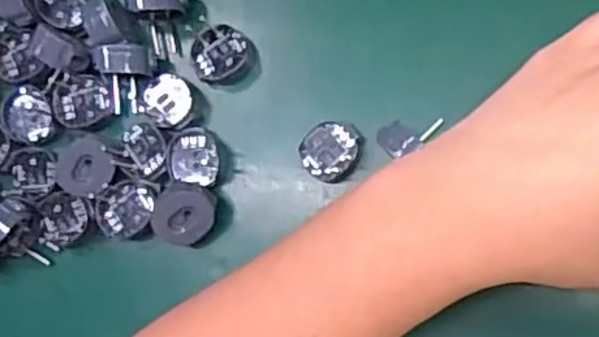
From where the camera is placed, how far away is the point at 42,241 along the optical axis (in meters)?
0.371

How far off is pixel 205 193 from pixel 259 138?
3.8 centimetres

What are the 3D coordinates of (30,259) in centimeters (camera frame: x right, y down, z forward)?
(-13.3, 4.5, 37.7)

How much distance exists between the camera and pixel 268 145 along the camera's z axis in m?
0.355

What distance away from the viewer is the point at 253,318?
276mm

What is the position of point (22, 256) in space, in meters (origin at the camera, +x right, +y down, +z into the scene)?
(-0.136, 0.044, 0.375)

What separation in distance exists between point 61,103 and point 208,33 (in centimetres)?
8.1

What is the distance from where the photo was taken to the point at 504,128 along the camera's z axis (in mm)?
264

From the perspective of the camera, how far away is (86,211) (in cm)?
36.1

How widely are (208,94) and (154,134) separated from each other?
3.2cm

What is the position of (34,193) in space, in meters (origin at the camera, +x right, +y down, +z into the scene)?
(-0.128, 0.012, 0.369)

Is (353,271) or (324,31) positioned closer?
(353,271)

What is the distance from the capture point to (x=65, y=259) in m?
0.374

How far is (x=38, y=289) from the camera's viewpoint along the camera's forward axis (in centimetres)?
38.2

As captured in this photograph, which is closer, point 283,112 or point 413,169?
point 413,169

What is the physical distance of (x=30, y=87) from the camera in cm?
37.0

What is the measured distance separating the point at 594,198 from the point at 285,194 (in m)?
0.150

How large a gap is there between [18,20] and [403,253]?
0.769 feet

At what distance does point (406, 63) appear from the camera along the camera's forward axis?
1.114ft

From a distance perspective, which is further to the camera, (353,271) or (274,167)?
(274,167)

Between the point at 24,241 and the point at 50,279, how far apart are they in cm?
2.3
